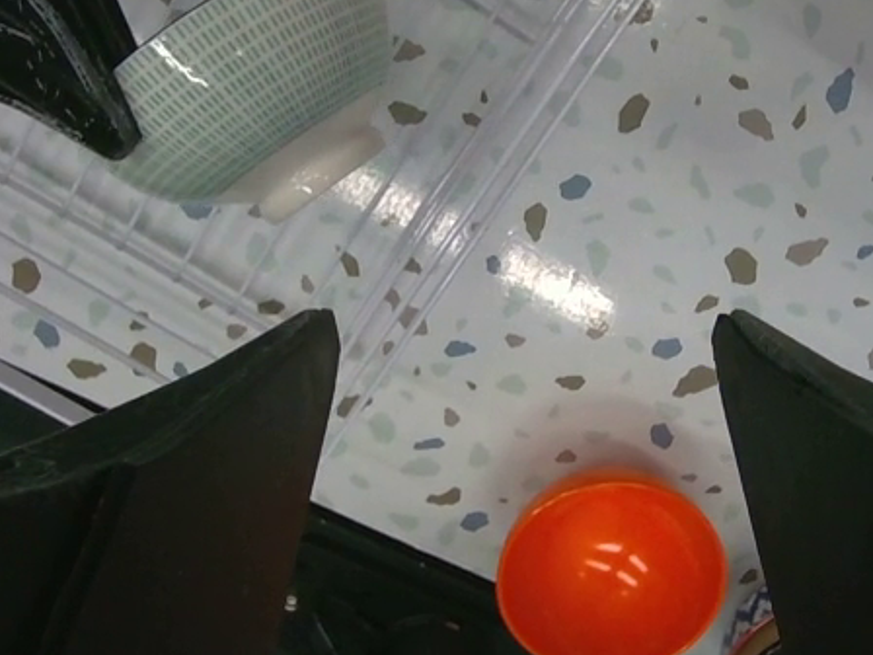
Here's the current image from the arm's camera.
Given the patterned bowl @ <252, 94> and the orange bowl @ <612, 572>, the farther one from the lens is the orange bowl.
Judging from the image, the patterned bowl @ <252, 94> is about 9.4 cm long.
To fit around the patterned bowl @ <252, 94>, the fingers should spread 6.0 cm.
